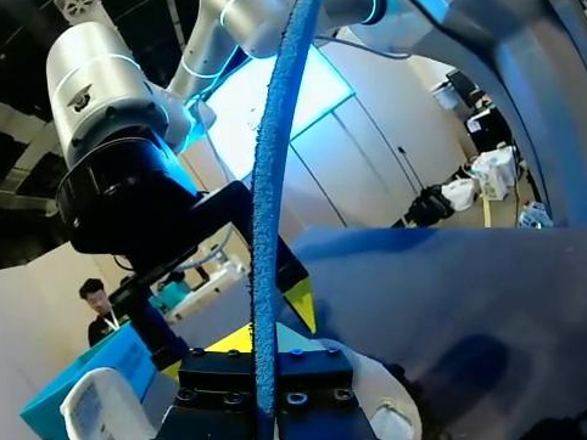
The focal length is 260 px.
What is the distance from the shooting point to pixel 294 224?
2227 mm

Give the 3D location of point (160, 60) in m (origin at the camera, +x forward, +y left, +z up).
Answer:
(3.346, 2.191, 2.784)

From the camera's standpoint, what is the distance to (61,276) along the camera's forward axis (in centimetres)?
174.5

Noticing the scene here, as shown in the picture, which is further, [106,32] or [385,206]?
[385,206]

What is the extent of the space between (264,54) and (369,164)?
2036 mm

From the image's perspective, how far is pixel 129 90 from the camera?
0.146m

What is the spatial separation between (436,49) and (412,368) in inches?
21.11

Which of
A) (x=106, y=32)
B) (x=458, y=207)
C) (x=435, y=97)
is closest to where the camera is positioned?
(x=106, y=32)

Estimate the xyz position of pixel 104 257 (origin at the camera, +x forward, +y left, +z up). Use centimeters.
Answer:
(221.0, 202.8, -39.7)

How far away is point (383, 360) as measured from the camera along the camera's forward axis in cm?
21.5

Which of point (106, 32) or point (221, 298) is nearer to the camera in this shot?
point (106, 32)

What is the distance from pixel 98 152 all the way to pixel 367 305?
333mm

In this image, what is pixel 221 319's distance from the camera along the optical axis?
63.4 cm

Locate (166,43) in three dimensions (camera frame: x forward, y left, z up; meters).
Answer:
(3.266, 2.091, 3.106)

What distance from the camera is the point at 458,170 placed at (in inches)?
91.78

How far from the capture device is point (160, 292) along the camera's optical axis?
1.637 m

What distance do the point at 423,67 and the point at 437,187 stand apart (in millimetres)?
1317

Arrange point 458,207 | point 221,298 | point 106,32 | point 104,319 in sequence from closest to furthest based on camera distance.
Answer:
point 106,32, point 221,298, point 104,319, point 458,207

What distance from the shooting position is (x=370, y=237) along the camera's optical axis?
0.533m

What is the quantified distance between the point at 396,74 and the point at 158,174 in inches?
109.00

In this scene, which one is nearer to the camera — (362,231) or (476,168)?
(362,231)

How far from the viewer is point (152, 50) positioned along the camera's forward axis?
10.645ft

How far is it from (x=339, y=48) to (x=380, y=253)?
2.468m
